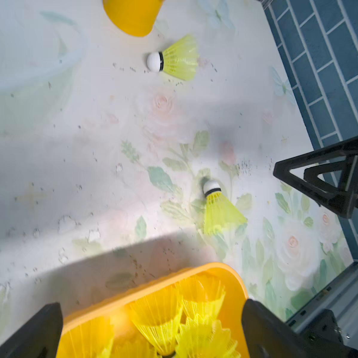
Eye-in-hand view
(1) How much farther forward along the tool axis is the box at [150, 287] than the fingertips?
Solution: 2.9 in
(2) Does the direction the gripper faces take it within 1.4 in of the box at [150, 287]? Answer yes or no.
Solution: no
